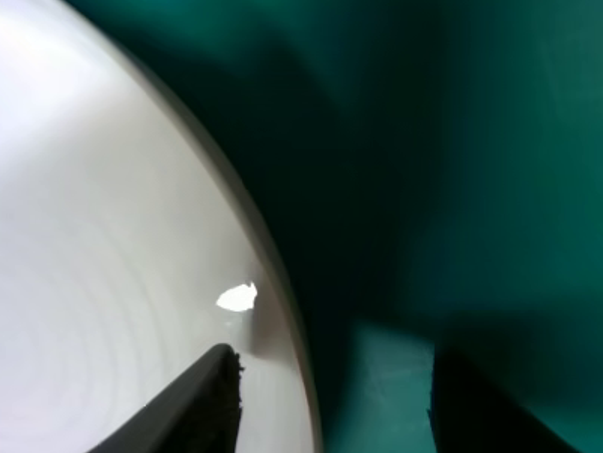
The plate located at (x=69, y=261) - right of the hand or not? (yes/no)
no

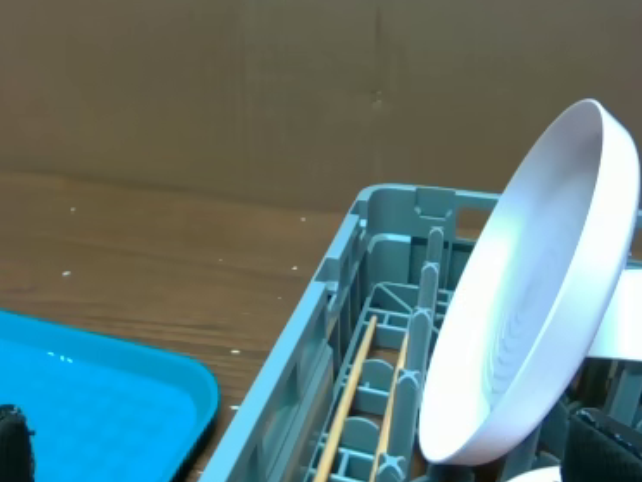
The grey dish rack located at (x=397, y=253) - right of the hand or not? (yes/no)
yes

